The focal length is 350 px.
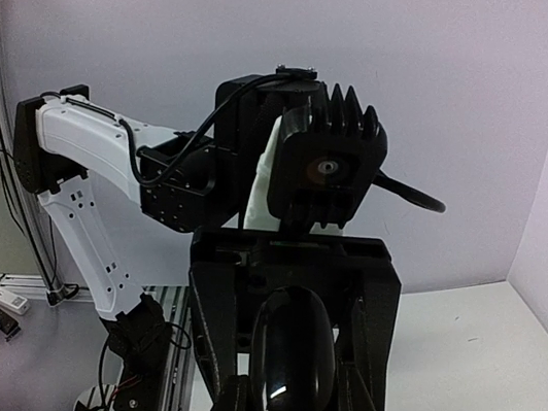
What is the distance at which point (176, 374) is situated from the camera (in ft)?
1.728

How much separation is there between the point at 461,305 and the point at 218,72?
2.132 ft

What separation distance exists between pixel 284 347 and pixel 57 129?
0.346 metres

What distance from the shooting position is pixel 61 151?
0.323 meters

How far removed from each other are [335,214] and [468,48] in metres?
0.526

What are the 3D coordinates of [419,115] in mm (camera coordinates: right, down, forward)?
(246, -153, 552)

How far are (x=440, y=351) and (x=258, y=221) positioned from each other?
1.777 feet

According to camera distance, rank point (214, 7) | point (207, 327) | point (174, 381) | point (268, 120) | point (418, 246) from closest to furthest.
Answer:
point (207, 327) < point (268, 120) < point (214, 7) < point (174, 381) < point (418, 246)

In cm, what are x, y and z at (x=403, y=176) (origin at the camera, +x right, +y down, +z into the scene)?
(23.0, -5.2, 60.3)

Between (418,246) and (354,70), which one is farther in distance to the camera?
(418,246)

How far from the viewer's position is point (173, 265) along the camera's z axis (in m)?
0.681

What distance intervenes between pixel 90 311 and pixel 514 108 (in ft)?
3.057

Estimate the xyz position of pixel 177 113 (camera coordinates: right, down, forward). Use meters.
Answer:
(-0.153, -0.145, 0.536)

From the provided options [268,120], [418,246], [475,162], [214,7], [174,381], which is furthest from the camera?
[418,246]

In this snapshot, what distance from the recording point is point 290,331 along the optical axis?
0.268 ft

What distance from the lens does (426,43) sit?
496 millimetres

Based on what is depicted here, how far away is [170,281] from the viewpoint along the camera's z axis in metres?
0.700

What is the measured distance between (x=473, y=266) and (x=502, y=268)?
3.85 inches

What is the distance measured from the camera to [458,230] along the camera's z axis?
0.660m

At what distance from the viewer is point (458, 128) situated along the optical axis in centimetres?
56.3

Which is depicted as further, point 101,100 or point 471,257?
point 471,257

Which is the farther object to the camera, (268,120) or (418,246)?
(418,246)

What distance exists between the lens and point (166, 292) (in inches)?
27.32
